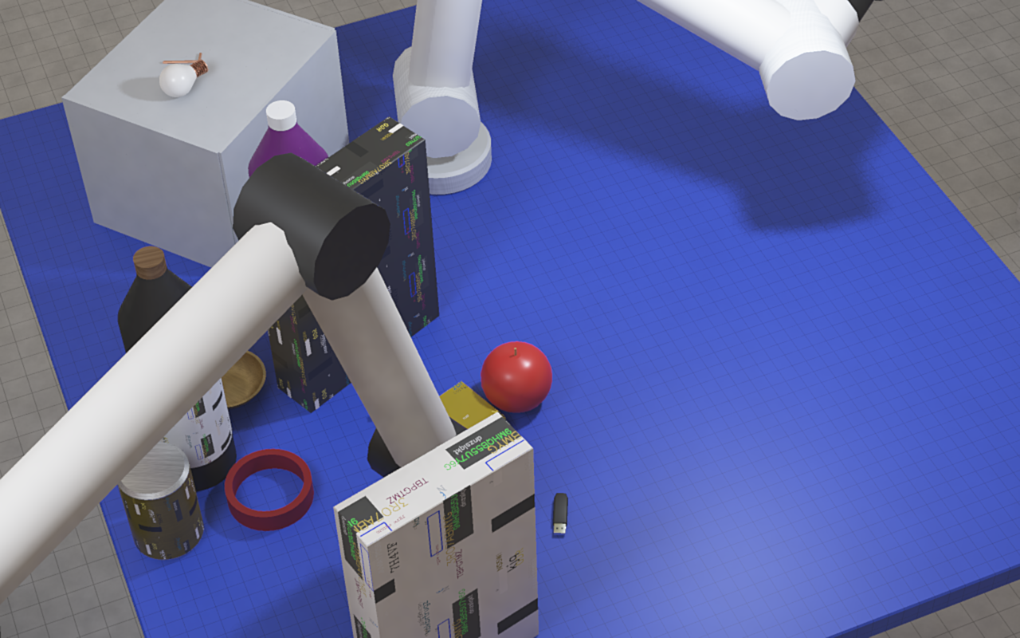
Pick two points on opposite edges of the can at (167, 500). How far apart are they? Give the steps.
Physical span ~ 7.2 cm
Opposite edges: (126, 512), (196, 492)
Span in pixels = sqrt((196 - 126)**2 + (512 - 492)**2) = 73 px
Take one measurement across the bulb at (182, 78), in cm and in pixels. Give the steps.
Physical span ~ 4.6 cm
Opposite edges: (159, 83), (199, 76)
Span in pixels = sqrt((199 - 159)**2 + (83 - 76)**2) = 41 px
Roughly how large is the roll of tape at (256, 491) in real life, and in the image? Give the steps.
Physical span ~ 9.1 cm
Opposite edges: (226, 498), (311, 481)
Span in pixels = sqrt((311 - 226)**2 + (498 - 481)**2) = 87 px
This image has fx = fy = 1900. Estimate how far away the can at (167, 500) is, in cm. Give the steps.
Distance from the camera = focal length * physical span / span in pixels = 1900 * 7.2 / 73 = 187.4 cm
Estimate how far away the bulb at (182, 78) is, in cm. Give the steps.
Distance from the camera = focal length * physical span / span in pixels = 1900 * 4.6 / 41 = 213.2 cm
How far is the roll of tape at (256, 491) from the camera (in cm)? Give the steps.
Distance from the camera = focal length * physical span / span in pixels = 1900 * 9.1 / 87 = 198.7 cm
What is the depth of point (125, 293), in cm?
224.5
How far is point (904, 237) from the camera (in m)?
2.272
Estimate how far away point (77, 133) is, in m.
2.218
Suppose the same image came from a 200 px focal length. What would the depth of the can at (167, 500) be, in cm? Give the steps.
Distance from the camera = focal length * physical span / span in pixels = 200 * 7.2 / 73 = 19.7 cm
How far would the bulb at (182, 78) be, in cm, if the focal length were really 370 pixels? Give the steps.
Distance from the camera = focal length * physical span / span in pixels = 370 * 4.6 / 41 = 41.5 cm
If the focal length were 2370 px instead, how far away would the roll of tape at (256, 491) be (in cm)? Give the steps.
Distance from the camera = focal length * physical span / span in pixels = 2370 * 9.1 / 87 = 247.9 cm
